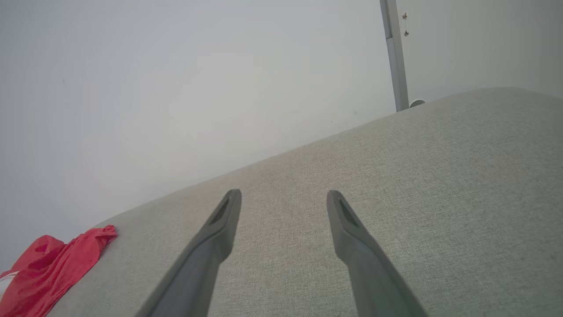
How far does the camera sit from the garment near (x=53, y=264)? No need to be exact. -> Roughly 38 cm.
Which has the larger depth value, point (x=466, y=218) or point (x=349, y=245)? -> Point (x=466, y=218) lies farther out.
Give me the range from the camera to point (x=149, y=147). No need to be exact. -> It's about 61 cm away.
